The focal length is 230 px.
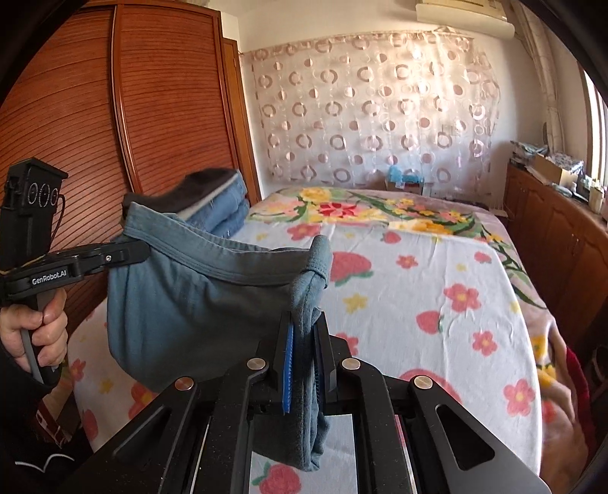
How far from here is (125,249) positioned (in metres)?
0.144

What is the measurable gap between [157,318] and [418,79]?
217.7 centimetres

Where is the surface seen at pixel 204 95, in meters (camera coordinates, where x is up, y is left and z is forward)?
(0.878, 0.493, 0.946)

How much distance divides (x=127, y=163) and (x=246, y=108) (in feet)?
5.788

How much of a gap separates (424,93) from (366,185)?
1011 mm

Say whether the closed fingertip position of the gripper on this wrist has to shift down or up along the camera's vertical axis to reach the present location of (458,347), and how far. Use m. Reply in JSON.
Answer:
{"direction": "down", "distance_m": 0.050}

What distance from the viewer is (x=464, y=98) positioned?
3.997 ft

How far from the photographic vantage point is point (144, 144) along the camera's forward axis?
29.08 inches

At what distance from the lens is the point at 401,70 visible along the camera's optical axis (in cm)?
132.5

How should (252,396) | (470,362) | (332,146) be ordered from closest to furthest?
(252,396) < (470,362) < (332,146)

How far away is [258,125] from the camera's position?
2079mm

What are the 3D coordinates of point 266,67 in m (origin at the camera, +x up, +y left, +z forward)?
(1.849, 0.311, 1.678)

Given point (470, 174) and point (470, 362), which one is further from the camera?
point (470, 174)

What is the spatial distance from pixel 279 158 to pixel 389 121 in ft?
3.671

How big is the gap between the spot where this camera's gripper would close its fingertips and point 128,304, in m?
0.124

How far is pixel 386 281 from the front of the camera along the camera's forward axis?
1.017 ft

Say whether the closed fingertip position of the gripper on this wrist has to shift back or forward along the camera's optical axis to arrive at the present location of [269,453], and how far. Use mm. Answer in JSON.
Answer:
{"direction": "back", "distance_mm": 36}

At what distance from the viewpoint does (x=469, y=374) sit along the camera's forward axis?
176 mm

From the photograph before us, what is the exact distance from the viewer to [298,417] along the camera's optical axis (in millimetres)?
89

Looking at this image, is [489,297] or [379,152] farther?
[379,152]

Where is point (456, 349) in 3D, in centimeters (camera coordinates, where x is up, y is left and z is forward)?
(-8.9, -16.4, 20.4)

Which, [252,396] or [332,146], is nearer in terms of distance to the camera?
[252,396]

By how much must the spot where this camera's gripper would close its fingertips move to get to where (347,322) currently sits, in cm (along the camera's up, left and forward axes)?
(-2.8, -5.2, 13.5)

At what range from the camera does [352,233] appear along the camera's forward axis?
429 millimetres

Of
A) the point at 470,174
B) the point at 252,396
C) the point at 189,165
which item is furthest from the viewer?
the point at 470,174

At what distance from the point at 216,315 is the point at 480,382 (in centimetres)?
24.6

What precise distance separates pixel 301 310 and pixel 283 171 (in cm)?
238.9
